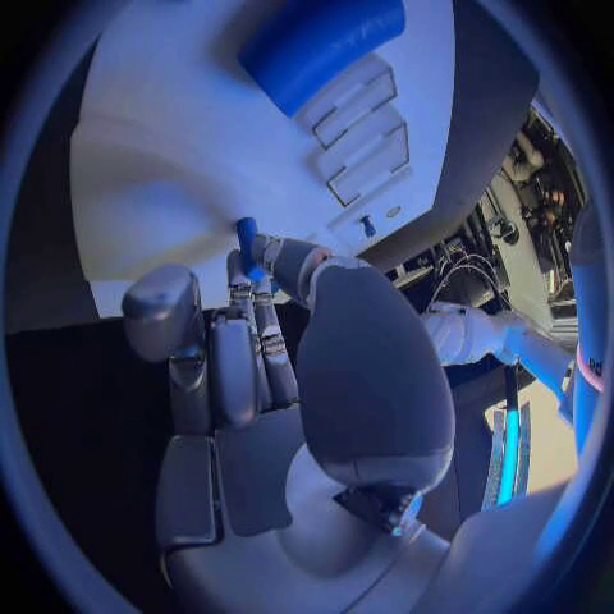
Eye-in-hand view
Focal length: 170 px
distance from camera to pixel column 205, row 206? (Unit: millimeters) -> 103mm
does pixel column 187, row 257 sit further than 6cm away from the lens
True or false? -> true
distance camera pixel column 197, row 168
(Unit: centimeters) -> 7.7cm
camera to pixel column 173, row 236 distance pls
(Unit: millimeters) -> 107mm
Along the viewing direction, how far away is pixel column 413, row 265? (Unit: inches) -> 51.3in
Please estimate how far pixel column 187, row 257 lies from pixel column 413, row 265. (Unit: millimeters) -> 1607mm
